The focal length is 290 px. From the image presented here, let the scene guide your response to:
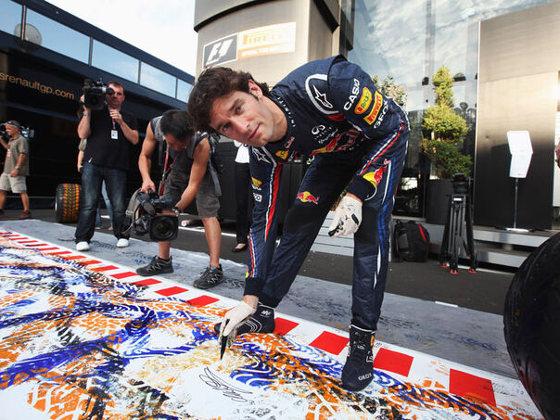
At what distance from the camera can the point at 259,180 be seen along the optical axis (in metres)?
1.22

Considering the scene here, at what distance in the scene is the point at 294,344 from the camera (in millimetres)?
1184

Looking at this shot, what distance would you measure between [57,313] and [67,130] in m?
7.36

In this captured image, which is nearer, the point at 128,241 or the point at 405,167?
the point at 128,241

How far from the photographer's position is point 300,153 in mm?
1165

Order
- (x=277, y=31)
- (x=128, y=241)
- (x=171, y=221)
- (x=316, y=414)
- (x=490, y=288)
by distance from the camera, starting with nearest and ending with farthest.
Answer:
(x=316, y=414)
(x=171, y=221)
(x=490, y=288)
(x=128, y=241)
(x=277, y=31)

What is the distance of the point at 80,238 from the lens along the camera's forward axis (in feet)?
8.60

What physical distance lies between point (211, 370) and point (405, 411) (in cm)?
60

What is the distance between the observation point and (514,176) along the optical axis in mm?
4054

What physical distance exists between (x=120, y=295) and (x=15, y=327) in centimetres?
49

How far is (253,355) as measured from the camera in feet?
3.54

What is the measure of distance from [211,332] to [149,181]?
4.13 ft

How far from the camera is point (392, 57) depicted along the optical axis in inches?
228

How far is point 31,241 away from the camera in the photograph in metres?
2.76

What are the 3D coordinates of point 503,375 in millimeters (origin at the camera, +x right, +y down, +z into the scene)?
(802, 593, 1072)

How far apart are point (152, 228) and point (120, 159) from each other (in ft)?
4.62

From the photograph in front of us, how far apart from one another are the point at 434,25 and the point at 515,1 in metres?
1.16

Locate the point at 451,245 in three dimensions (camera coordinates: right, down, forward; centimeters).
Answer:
(169, 35, 293)

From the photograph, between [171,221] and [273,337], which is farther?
[171,221]

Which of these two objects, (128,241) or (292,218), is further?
(128,241)

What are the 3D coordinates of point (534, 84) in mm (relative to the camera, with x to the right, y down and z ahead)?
(3837, -1892, 4525)

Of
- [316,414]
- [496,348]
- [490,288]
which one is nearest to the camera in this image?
[316,414]

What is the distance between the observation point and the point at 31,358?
3.05 ft
